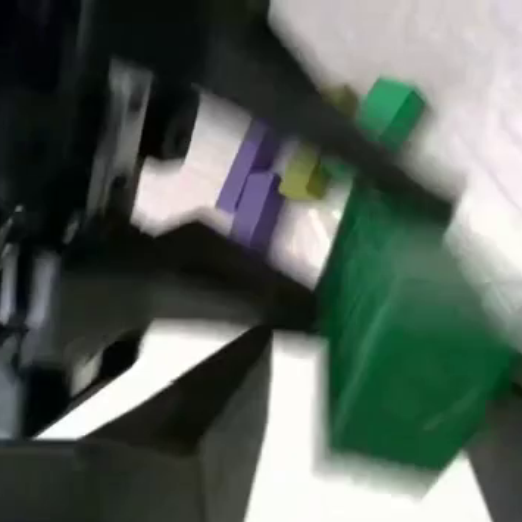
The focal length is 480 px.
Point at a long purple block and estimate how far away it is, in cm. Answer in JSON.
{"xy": [262, 200], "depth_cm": 29.9}
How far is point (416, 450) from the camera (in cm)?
7.1
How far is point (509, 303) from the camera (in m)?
0.19
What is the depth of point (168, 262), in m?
0.12
